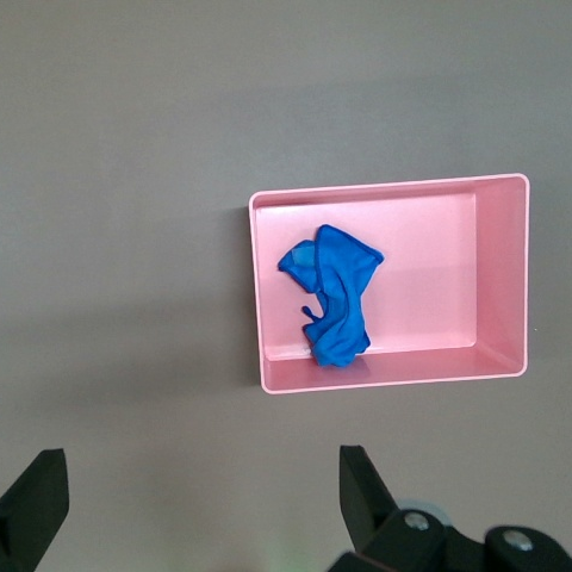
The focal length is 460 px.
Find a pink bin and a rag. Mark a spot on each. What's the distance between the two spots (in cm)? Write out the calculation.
Pink bin: at (387, 371), depth ≈ 59.4 cm
Rag: at (331, 299), depth ≈ 61.4 cm
Gap in the image plane ≈ 11.5 cm
Depth gap = 61.4 - 59.4 = 2.0 cm
Distance = sqrt(gap in the image plane^2 + depth gap^2) = sqrt(11.5^2 + 2.0^2) = 11.7 cm
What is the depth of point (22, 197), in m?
0.628
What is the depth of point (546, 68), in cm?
59.5
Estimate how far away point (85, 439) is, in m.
0.674
